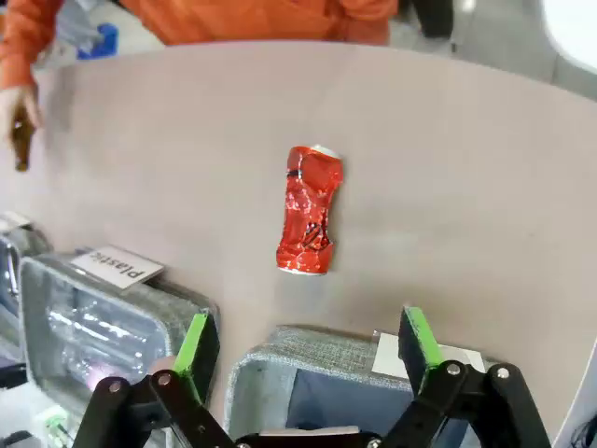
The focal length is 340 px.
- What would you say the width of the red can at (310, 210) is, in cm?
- 4.6 centimeters.
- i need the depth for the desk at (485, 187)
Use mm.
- 309 millimeters.
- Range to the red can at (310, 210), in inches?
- 12.5 inches.
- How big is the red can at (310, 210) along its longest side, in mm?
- 124 millimeters.
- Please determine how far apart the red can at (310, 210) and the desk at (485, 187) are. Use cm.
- 18.3 centimeters.
